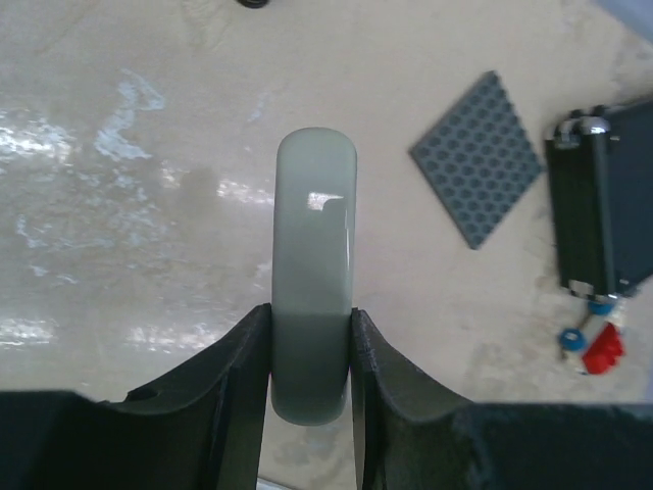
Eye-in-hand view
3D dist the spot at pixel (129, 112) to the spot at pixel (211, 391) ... 25.3 centimeters
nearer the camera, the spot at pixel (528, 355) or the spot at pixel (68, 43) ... the spot at pixel (68, 43)
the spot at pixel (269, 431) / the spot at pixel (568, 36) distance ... 51.5 centimeters
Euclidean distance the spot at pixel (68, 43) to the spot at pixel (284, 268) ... 23.0 centimeters
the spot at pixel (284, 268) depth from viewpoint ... 13.2 centimeters
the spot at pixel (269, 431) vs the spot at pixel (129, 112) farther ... the spot at pixel (269, 431)
